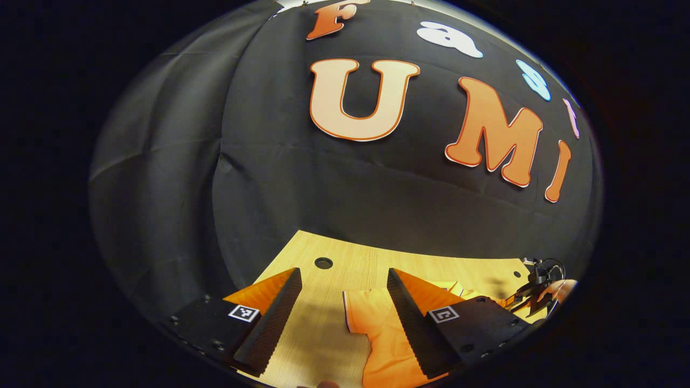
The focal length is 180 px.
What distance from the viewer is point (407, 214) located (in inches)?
20.74

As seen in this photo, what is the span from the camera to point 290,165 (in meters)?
0.530

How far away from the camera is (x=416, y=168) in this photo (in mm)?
452

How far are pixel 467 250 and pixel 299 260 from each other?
632mm

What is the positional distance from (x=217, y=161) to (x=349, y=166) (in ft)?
1.449

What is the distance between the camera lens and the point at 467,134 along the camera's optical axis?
0.353 metres

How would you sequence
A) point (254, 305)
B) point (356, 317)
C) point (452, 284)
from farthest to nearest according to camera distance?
point (452, 284), point (356, 317), point (254, 305)

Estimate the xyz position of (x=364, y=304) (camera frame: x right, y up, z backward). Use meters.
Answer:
(0.047, -0.295, -0.349)

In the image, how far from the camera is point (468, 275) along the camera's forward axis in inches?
17.45

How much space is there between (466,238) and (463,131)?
433mm

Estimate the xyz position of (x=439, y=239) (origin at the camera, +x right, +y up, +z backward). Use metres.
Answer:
(0.341, -0.167, -0.540)

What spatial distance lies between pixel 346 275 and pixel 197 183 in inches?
22.10

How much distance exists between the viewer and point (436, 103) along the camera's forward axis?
345 mm

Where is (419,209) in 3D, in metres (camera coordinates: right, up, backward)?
(0.234, -0.038, -0.508)

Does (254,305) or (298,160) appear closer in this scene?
(254,305)

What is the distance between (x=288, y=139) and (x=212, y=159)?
0.271m

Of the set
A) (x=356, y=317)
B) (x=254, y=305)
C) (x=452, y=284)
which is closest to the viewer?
(x=254, y=305)

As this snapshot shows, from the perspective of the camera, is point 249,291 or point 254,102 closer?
point 249,291

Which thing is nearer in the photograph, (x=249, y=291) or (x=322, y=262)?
(x=249, y=291)

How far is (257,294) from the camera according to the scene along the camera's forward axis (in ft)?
0.306

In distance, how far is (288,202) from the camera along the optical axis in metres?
0.575

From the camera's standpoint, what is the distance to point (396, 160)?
0.459 meters

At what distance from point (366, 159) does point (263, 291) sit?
45.1 cm
